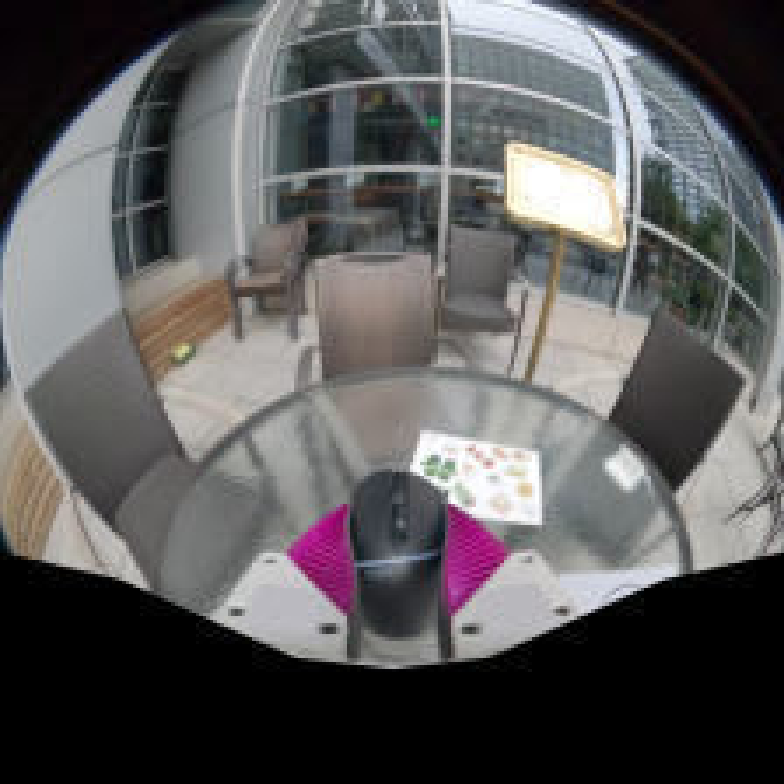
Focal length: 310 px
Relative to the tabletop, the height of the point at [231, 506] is 0.00 metres.
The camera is 0.38 metres above the tabletop.
